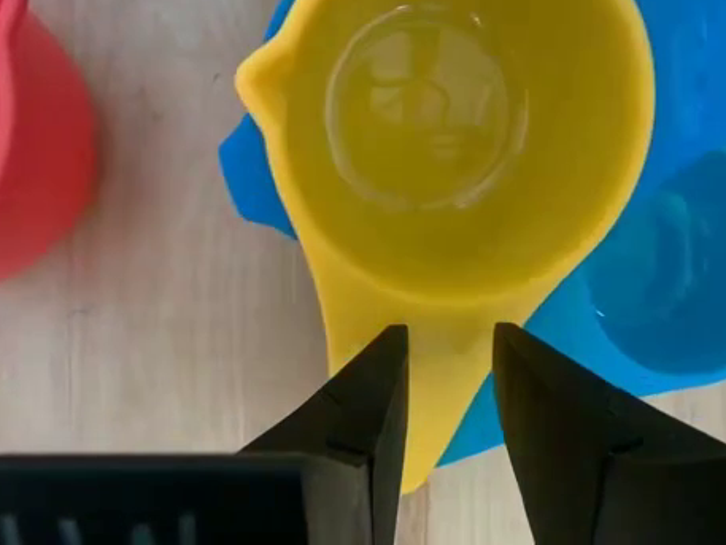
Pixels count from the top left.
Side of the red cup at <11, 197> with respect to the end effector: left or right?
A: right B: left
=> B: left
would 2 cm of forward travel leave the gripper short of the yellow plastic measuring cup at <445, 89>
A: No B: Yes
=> B: Yes
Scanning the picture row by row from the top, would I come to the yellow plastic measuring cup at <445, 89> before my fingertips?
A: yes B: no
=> A: yes
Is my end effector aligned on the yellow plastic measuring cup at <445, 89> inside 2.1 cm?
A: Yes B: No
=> B: No
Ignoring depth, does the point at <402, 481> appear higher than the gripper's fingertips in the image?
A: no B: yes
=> A: no
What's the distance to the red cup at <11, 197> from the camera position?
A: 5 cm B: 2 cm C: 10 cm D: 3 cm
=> C: 10 cm
